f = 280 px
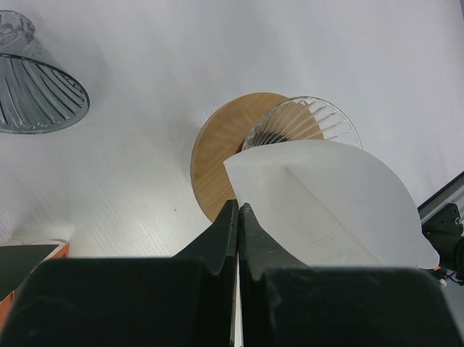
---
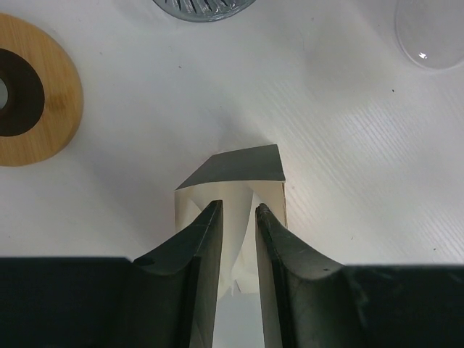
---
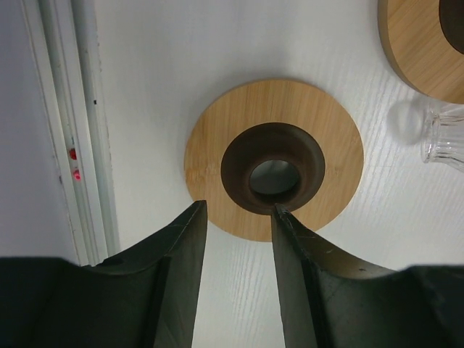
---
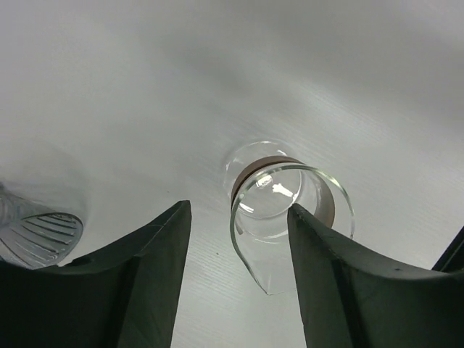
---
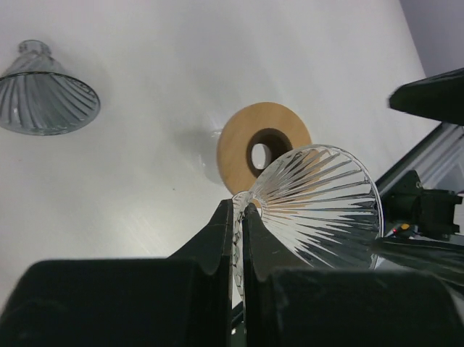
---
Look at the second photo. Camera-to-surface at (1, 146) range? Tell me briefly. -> 23.4 centimetres, roughly.
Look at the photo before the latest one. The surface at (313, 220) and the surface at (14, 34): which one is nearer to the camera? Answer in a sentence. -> The surface at (313, 220) is in front.
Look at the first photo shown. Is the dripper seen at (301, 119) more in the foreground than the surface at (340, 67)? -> yes
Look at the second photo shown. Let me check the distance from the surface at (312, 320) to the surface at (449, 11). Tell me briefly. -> approx 31.0 centimetres
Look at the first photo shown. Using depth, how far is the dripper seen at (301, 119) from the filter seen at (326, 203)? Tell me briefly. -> Approximately 7.1 centimetres.
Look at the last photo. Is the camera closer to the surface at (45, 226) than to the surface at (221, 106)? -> yes
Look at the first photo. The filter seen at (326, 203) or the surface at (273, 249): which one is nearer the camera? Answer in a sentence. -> That's the surface at (273, 249).
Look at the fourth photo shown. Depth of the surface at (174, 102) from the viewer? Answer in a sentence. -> The camera is 27.4 centimetres from the surface at (174, 102).
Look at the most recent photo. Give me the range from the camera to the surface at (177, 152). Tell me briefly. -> Depth: 41.7 centimetres.
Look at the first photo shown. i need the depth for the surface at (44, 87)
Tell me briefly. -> About 27.9 centimetres.
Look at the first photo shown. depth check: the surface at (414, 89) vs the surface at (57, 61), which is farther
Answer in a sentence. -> My answer is the surface at (414, 89).
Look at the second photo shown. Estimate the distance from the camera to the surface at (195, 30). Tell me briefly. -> 23.5 centimetres, roughly.
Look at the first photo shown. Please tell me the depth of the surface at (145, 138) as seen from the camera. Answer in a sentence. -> The depth is 32.3 centimetres.
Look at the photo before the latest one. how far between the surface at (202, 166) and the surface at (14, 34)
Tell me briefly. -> About 21.0 centimetres.
